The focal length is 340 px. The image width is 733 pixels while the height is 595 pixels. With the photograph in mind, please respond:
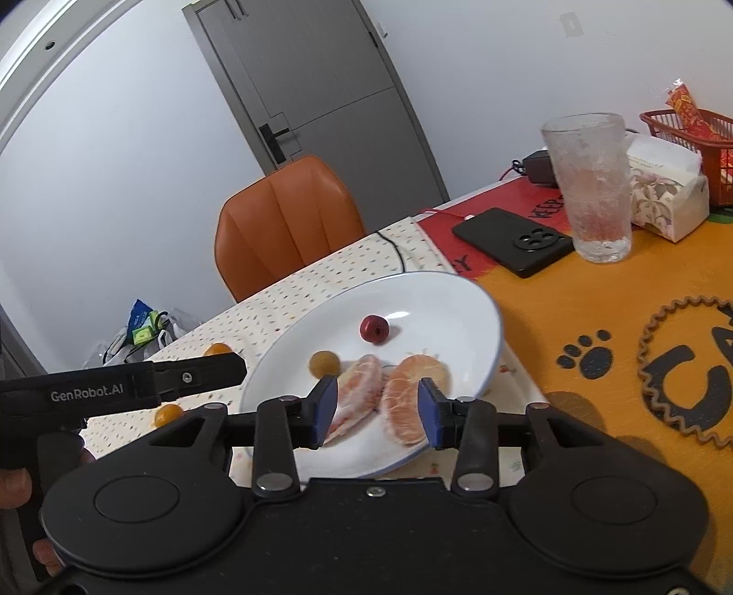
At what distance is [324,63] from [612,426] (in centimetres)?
198.0

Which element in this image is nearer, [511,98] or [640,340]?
[640,340]

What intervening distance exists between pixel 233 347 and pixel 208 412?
1.248ft

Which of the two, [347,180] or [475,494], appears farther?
[347,180]

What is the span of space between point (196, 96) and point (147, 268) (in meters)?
1.101

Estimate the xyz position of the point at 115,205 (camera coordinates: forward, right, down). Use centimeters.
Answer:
(159.8, -162.1, -59.7)

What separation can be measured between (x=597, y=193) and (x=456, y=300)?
15.3 cm

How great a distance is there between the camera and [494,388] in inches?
8.38

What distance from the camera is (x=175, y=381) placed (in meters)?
0.141

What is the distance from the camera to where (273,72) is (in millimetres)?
1484

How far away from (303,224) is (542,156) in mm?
766

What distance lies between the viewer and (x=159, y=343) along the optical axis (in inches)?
65.63

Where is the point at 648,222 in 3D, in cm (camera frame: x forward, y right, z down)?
(25.4, 27.1, -8.0)

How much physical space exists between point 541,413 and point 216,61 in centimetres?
208.9

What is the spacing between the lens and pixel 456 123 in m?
1.315

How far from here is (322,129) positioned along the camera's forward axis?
1.689 meters

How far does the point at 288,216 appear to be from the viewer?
102.6cm

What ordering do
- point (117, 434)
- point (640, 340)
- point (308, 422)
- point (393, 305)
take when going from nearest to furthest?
point (308, 422) < point (640, 340) < point (393, 305) < point (117, 434)

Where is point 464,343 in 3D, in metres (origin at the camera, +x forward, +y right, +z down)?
(0.240, 0.063, 0.030)

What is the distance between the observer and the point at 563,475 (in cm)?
5.3

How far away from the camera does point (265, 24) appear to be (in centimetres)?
133.4

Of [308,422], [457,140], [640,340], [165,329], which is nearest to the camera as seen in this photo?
[308,422]

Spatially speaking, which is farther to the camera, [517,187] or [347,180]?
[347,180]
